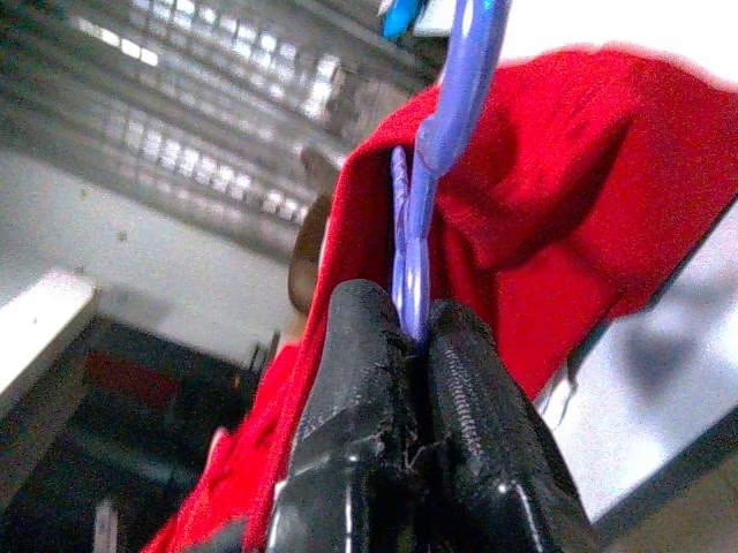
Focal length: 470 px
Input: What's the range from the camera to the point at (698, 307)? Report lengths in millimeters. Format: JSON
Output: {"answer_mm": 181}
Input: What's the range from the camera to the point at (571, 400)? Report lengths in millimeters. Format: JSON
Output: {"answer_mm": 233}
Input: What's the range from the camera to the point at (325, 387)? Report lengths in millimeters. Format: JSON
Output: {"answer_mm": 64}
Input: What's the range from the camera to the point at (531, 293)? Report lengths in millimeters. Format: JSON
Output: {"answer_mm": 218}
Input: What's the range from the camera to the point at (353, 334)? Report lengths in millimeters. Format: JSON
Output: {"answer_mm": 71}
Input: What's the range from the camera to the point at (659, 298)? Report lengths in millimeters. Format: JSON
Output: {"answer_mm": 198}
